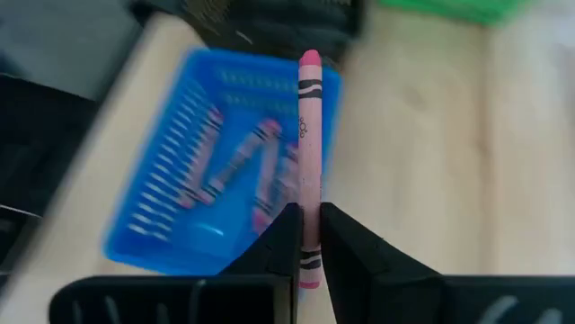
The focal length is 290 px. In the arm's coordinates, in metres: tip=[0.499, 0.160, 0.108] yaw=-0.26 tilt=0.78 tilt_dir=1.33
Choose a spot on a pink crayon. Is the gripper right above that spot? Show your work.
Pink crayon: pixel (309, 135)
Where the gripper would land: (314, 213)
Offset right in the image: about -0.002 m
Offset up in the image: about 0.022 m
Image right, in the arm's axes = (cos(yaw), sin(yaw)) = (cos(-0.26), sin(-0.26)) = (0.966, -0.257)
Image up, in the arm's axes = (-sin(yaw), cos(yaw)) = (0.257, 0.966)
Move = offset right * image right + offset up * image up = -0.002 * (0.966, -0.257) + 0.022 * (0.257, 0.966) = (0.004, 0.022) m
Goal = tip + move = (0.499, 0.160) + (0.004, 0.022) = (0.503, 0.182) m
Distance to move = sqrt(0.004^2 + 0.022^2) = 0.022 m
Lined up (within 0.02 m)? 0.022 >= 0.02, so no
